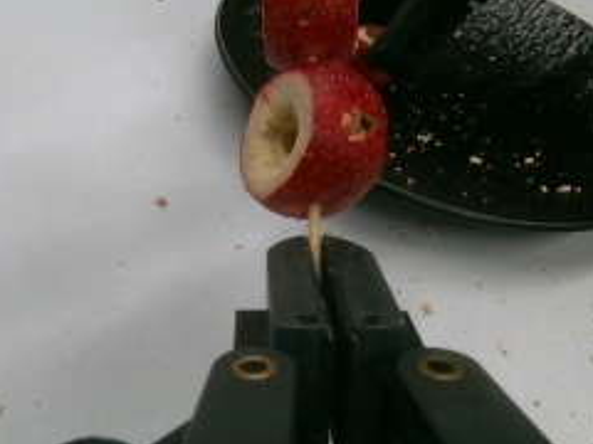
Estimate the camera's range to the spot at pixel (258, 176).
0.097 meters
What's the depth to the spot at pixel (495, 38)?
0.295 meters
The spot at pixel (426, 410) or the spot at pixel (463, 218): which one is nearer the camera?
the spot at pixel (426, 410)
